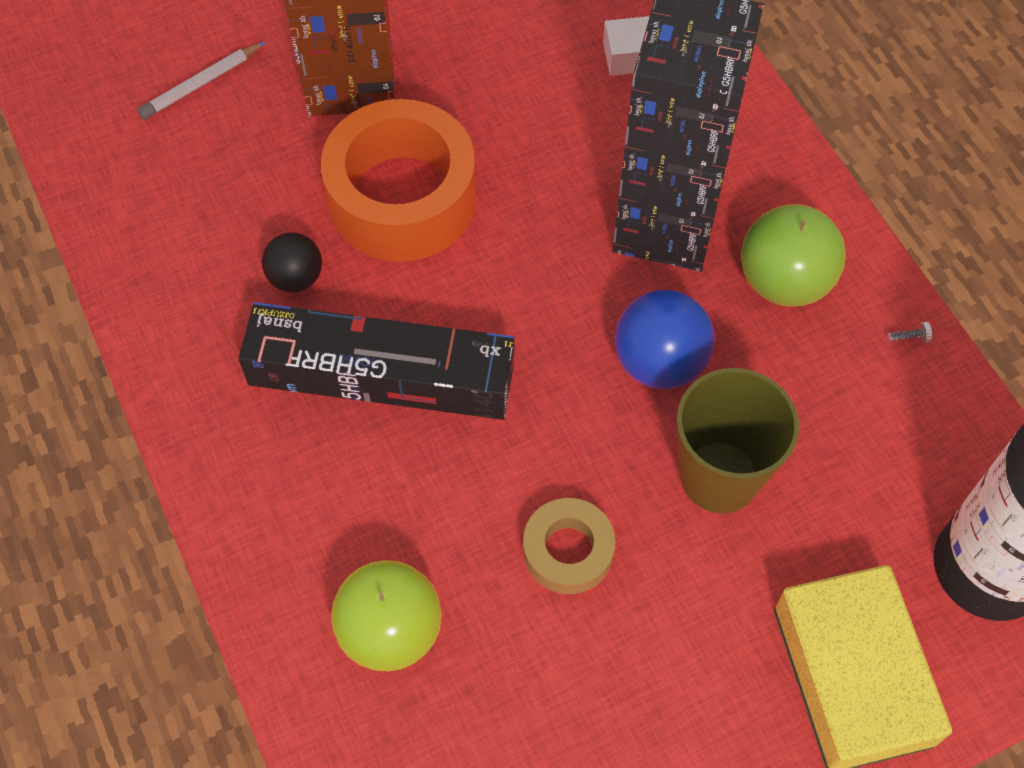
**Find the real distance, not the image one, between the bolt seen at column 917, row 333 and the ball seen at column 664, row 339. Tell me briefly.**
About 197 mm.

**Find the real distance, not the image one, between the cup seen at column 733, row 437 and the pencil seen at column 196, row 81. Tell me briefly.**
About 501 mm.

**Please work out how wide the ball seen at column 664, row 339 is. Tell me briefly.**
roughly 66 mm

